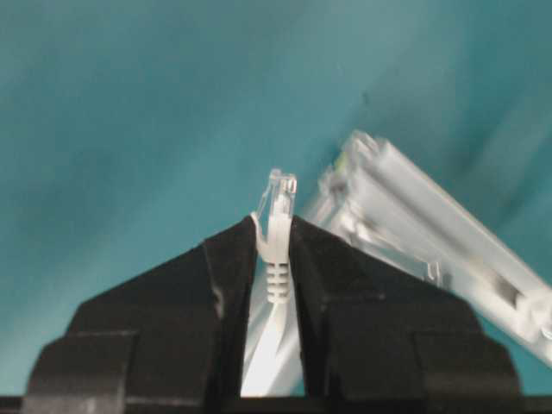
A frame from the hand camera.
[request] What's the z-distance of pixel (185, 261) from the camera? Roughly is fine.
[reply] 10 centimetres.
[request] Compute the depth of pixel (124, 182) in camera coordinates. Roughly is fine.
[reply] 22 centimetres.
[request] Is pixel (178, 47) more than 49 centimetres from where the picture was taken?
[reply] No.
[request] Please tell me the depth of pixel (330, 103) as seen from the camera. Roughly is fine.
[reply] 25 centimetres.
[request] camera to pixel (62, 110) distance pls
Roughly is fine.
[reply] 21 centimetres.
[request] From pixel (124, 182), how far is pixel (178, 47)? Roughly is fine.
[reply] 6 centimetres.
